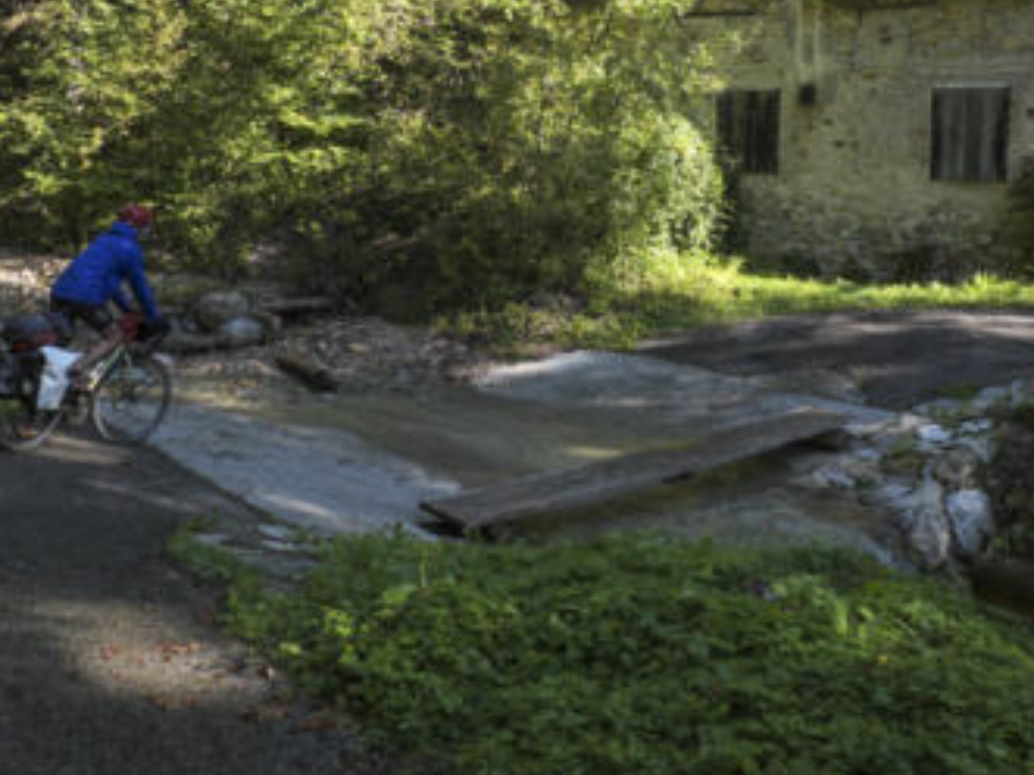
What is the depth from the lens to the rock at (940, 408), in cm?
785.2
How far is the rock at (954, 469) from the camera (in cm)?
669.9
